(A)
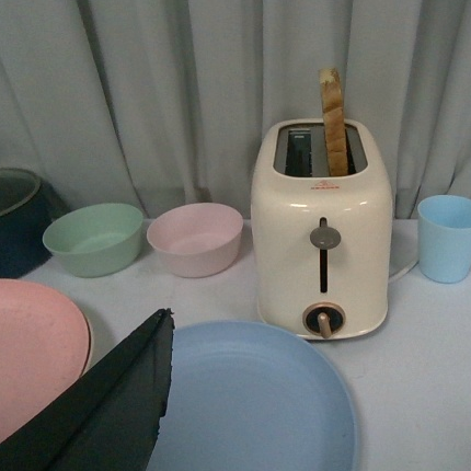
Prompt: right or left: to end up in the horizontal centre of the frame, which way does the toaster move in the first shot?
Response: left

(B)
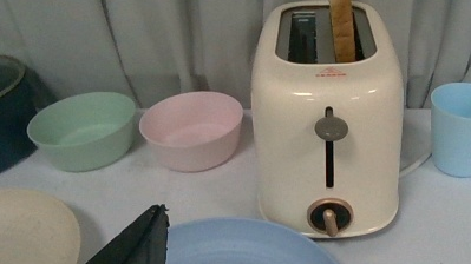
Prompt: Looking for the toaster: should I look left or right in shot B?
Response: right

